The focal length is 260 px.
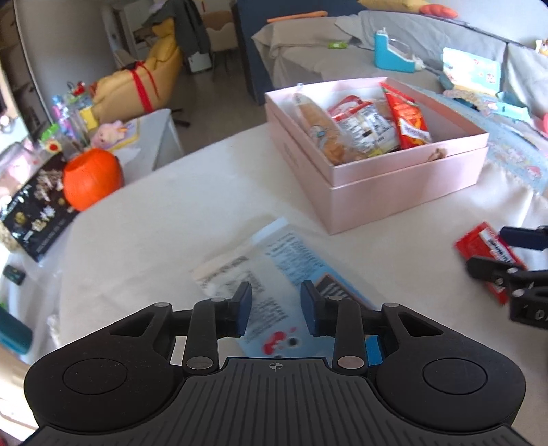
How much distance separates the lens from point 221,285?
7.28 inches

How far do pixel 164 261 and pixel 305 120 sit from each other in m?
0.199

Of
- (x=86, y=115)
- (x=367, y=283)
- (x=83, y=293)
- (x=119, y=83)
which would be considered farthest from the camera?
(x=86, y=115)

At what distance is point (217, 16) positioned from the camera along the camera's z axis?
206.0 cm

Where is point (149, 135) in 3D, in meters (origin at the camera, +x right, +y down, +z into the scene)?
(-0.430, -0.312, 0.769)

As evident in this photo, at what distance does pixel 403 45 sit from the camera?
730mm

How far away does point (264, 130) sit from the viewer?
1.201 ft

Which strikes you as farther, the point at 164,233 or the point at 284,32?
the point at 284,32

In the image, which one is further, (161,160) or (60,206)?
(161,160)

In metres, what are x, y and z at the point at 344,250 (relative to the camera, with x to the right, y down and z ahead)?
(0.057, 0.020, 0.203)

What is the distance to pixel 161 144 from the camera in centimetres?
72.7

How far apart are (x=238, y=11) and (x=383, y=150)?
5.671 ft

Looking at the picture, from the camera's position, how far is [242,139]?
0.357 metres

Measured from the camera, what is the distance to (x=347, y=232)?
0.706ft

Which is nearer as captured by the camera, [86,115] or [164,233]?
[164,233]

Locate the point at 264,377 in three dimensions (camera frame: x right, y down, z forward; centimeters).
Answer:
(-0.2, 3.7, 5.5)

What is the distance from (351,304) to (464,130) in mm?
265

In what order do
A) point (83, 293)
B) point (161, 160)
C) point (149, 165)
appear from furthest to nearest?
1. point (161, 160)
2. point (149, 165)
3. point (83, 293)

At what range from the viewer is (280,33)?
1.263 meters

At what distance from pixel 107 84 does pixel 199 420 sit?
1.799 metres

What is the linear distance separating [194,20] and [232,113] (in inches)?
31.40

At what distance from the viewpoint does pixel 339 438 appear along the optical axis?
3.6 centimetres

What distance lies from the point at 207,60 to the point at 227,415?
401.2cm
